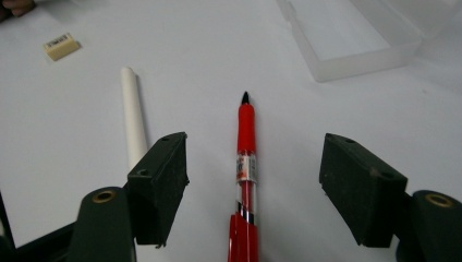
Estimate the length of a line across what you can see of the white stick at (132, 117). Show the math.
True span ≈ 1.3 cm
Edges: (124, 118), (141, 116)
Apparent span = sqrt((141 - 124)^2 + (118 - 116)^2) = 17 px
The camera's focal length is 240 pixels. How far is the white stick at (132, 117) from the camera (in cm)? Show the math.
Distance from the camera = focal length * true span / apparent span = 240 * 1.3 / 17 = 18.4 cm
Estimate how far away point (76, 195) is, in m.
0.16
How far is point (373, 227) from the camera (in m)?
0.07
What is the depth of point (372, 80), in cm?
17.4
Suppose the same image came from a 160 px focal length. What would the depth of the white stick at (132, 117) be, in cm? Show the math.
Distance from the camera = focal length * true span / apparent span = 160 * 1.3 / 17 = 12.2 cm
